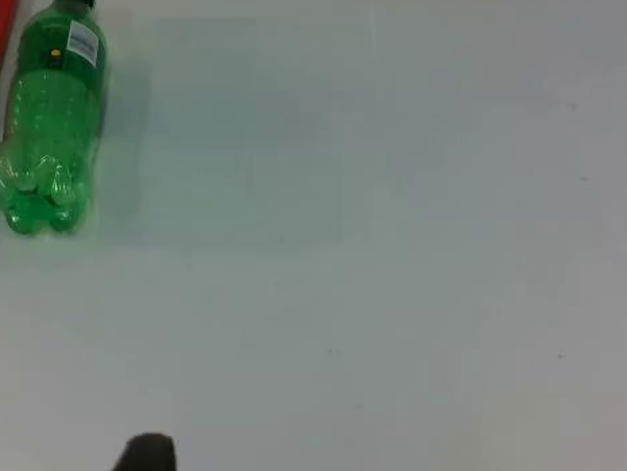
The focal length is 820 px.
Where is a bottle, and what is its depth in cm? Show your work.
Position in the image: (38, 184)
Opposite edges: (9, 98), (100, 109)
Apparent size = √((100 - 9)² + (109 - 98)²) = 92 px
Actual size ≈ 5.8 cm
Distance from the camera = focal length · actual size / apparent size = 820 · 5.8 / 92 = 51.7 cm
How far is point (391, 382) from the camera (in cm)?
43.8
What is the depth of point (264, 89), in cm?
60.0
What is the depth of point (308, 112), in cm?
58.2
